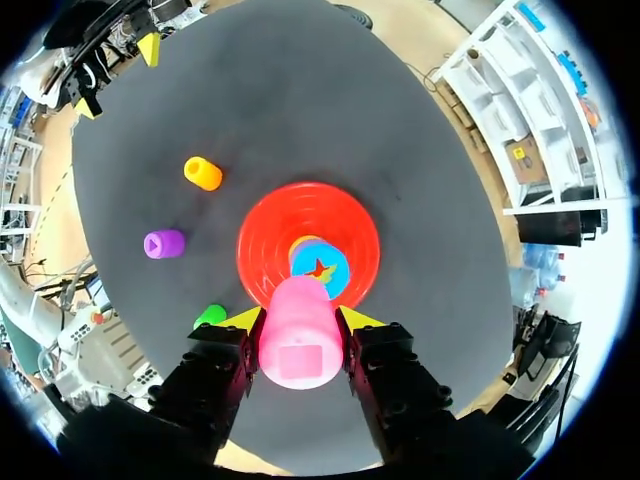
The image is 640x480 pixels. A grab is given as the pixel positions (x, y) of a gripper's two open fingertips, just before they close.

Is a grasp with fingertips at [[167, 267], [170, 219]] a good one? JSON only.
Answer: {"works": true}

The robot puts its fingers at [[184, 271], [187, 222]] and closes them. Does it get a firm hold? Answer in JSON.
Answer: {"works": false, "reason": "misses"}

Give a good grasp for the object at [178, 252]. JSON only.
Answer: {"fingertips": [[165, 222], [169, 264]]}

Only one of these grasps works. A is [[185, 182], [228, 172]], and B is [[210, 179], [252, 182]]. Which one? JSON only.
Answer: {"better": "A", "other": "finger_hits_object"}

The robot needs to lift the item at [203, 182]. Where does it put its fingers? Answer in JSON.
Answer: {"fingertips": [[196, 194], [217, 157]]}

